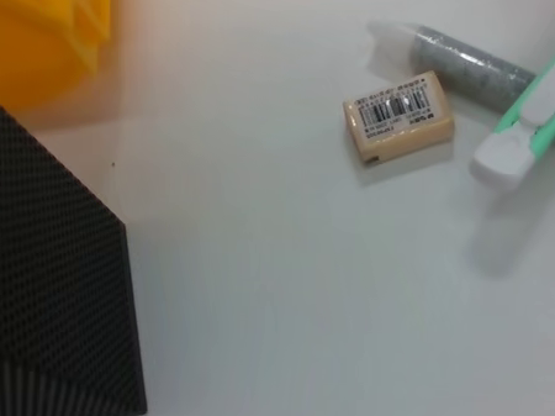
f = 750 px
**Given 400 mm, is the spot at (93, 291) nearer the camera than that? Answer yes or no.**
Yes.

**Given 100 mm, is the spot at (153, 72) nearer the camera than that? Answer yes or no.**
No.

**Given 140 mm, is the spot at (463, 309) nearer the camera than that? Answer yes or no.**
No.

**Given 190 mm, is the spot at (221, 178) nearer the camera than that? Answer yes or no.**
No.

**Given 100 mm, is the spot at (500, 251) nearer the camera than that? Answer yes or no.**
No.

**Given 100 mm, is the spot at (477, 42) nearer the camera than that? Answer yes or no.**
No.

